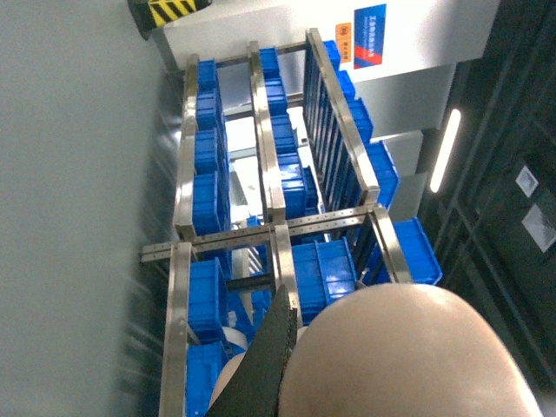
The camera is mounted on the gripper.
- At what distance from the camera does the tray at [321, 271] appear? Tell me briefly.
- From the lens, the tray at [321, 271] is about 176.4 cm away.
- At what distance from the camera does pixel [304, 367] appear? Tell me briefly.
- From the lens, pixel [304, 367] is about 7.8 cm away.
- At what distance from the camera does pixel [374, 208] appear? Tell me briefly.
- From the lens, pixel [374, 208] is about 192.0 cm away.
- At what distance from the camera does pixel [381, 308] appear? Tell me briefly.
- From the lens, pixel [381, 308] is about 8.5 cm away.
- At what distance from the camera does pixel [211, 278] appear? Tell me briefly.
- From the lens, pixel [211, 278] is about 186.3 cm away.
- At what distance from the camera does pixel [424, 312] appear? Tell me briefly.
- From the lens, pixel [424, 312] is about 8.2 cm away.
